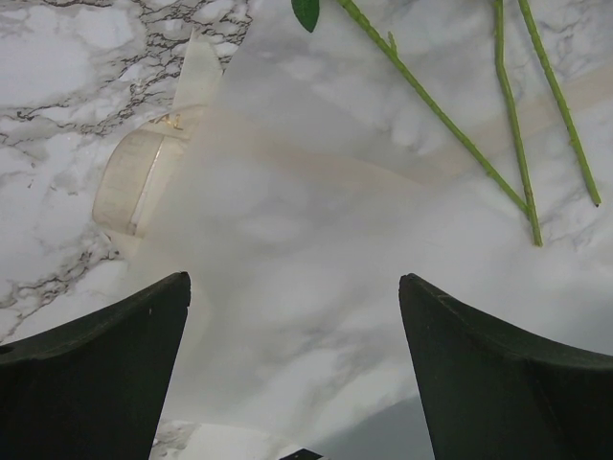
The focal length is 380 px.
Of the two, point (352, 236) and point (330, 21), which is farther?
point (352, 236)

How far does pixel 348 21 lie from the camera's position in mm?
245

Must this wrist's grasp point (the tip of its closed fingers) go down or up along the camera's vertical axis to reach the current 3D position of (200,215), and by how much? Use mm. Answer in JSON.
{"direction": "up", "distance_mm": 32}

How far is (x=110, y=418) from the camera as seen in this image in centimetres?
9.2

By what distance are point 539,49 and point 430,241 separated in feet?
0.51

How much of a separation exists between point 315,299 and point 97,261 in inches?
6.30

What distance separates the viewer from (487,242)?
301 millimetres

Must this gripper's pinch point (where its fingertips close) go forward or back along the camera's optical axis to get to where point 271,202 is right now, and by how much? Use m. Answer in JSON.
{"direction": "forward", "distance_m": 0.119}

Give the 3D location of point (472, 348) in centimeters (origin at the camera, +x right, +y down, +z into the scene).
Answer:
(3.7, 2.6, 8.4)

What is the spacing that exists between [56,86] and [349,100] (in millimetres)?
186

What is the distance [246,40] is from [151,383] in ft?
0.69

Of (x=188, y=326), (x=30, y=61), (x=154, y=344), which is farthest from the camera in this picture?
(x=188, y=326)

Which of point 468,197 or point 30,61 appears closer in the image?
point 30,61

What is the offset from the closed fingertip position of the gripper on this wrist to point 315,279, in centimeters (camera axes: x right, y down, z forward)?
(1.1, 1.5, 13.9)

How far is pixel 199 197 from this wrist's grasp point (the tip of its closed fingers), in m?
0.14

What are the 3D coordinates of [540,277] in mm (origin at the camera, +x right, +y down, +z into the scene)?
(198, 36, 317)

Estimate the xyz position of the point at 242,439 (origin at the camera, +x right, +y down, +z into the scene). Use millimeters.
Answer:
(-57, 175, 318)

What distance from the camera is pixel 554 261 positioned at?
1.033ft

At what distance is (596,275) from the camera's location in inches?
12.78

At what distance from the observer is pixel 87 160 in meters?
0.24

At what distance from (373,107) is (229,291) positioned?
0.17 m

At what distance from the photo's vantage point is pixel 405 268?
0.30 meters

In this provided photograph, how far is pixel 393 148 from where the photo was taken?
0.27 meters

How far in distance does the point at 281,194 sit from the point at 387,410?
0.21 metres

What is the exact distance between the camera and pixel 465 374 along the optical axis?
88 millimetres

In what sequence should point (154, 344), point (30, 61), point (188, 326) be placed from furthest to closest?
point (188, 326), point (30, 61), point (154, 344)

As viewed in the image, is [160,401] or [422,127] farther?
[422,127]
